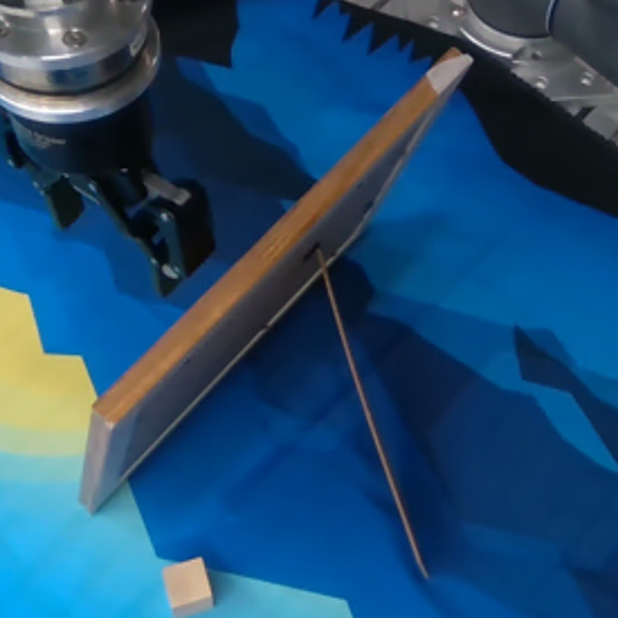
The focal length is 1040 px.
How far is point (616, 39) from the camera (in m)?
0.87
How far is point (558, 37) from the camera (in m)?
0.93
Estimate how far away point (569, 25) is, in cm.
90.9
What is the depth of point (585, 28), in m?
0.90
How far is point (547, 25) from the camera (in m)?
0.93
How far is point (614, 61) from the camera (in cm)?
89.0
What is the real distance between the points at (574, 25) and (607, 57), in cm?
4.2
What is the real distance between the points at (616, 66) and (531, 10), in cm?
10.0
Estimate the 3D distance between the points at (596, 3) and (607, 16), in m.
0.02
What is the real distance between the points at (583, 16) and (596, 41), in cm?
2.4
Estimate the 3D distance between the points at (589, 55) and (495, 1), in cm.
11.3
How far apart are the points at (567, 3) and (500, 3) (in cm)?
8.3
